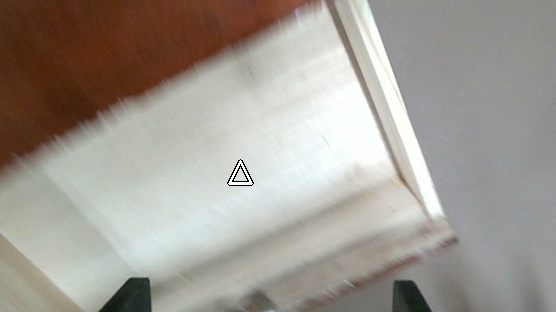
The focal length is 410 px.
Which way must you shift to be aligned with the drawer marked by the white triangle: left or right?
left
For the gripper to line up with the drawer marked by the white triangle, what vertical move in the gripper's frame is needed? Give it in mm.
up 20
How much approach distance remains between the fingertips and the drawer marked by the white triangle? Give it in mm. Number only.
207
